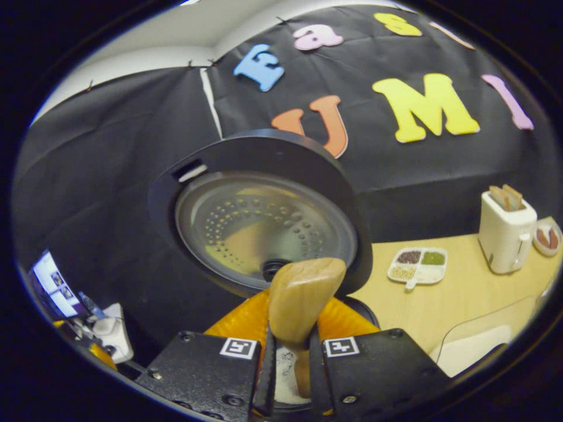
what depth is the spot at (438, 264) at
(Unit: cm) Round it. Return JSON.
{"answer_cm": 35}

what is distance of the spot at (146, 121) to the camera
(Unit: cm) Round it. Return JSON.
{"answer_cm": 73}

What's nearer the camera in this picture, the spot at (369, 337) or the spot at (168, 312)? Return JSON.
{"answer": "spot at (369, 337)"}

What's the range from the camera to the spot at (308, 102), in cm? Round it. Return JSON.
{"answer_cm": 63}

What's the depth to the spot at (210, 139), in cm? Round it. Return JSON.
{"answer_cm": 80}

